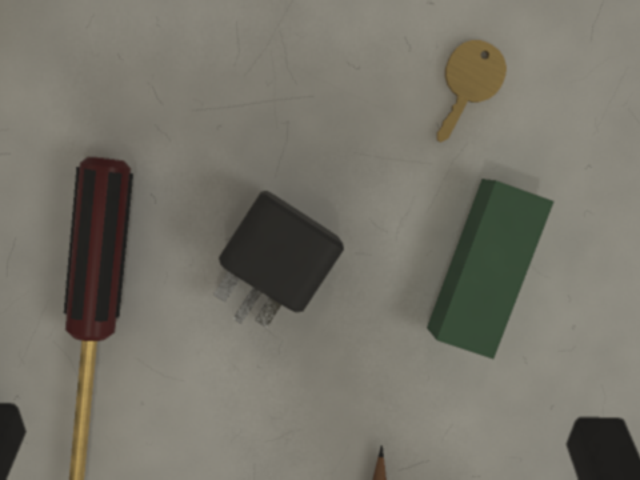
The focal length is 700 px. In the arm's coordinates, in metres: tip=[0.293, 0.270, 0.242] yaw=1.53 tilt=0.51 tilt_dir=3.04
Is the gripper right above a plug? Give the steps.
Plug: pixel (278, 258)
Where the gripper would land: (291, 274)
Offset right in the picture ≈ -0.005 m
Offset up in the picture ≈ 0.007 m
Picture right, in the arm's axes = (cos(yaw), sin(yaw)) = (cos(1.53), sin(1.53)) = (0.041, 0.999)
Picture up, in the arm's axes = (-sin(yaw), cos(yaw)) = (-0.999, 0.041)
Move = offset right · picture right + offset up · picture up = -0.005 · (0.041, 0.999) + 0.007 · (-0.999, 0.041) = (-0.007, -0.005) m
Goal = tip + move = (0.293, 0.270) + (-0.007, -0.005) = (0.286, 0.265) m
Distance to move = √((-0.007)² + (-0.005)²) = 0.009 m
Lined up (within 0.02 m)? 0.009 < 0.02, so yes
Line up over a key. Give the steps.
Key: pixel (471, 79)
Where the gripper would land: (291, 274)
Offset right in the picture ≈ 0.080 m
Offset up in the picture ≈ 0.084 m
Picture right, in the arm's axes = (cos(yaw), sin(yaw)) = (cos(1.53), sin(1.53)) = (0.041, 0.999)
Picture up, in the arm's axes = (-sin(yaw), cos(yaw)) = (-0.999, 0.041)
Move = offset right · picture right + offset up · picture up = 0.080 · (0.041, 0.999) + 0.084 · (-0.999, 0.041) = (-0.081, 0.083) m
Goal = tip + move = (0.293, 0.270) + (-0.081, 0.083) = (0.212, 0.353) m
Distance to move = √((-0.081)² + 0.083²) = 0.116 m
Lined up already (within 0.02 m)? 0.116 ≥ 0.02, so no
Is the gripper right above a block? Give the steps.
Block: pixel (488, 267)
Where the gripper would land: (291, 274)
Offset right in the picture ≈ 0.087 m
Offset up in the picture ≈ 0.003 m
Picture right, in the arm's axes = (cos(yaw), sin(yaw)) = (cos(1.53), sin(1.53)) = (0.041, 0.999)
Picture up, in the arm's axes = (-sin(yaw), cos(yaw)) = (-0.999, 0.041)
Move = offset right · picture right + offset up · picture up = 0.087 · (0.041, 0.999) + 0.003 · (-0.999, 0.041) = (0.001, 0.087) m
Goal = tip + move = (0.293, 0.270) + (0.001, 0.087) = (0.294, 0.357) m
Distance to move = √(0.001² + 0.087²) = 0.087 m
Lined up (within 0.02 m)? 0.087 ≥ 0.02, so no
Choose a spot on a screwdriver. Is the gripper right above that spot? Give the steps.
Screwdriver: pixel (95, 276)
Where the gripper would land: (291, 274)
Offset right in the picture ≈ -0.083 m
Offset up in the picture ≈ -0.005 m
Picture right, in the arm's axes = (cos(yaw), sin(yaw)) = (cos(1.53), sin(1.53)) = (0.041, 0.999)
Picture up, in the arm's axes = (-sin(yaw), cos(yaw)) = (-0.999, 0.041)
Move = offset right · picture right + offset up · picture up = -0.083 · (0.041, 0.999) + (-0.005) · (-0.999, 0.041) = (0.002, -0.083) m
Goal = tip + move = (0.293, 0.270) + (0.002, -0.083) = (0.295, 0.187) m
Distance to move = √(0.002² + (-0.083)²) = 0.083 m
Lined up (within 0.02 m)? 0.083 ≥ 0.02, so no
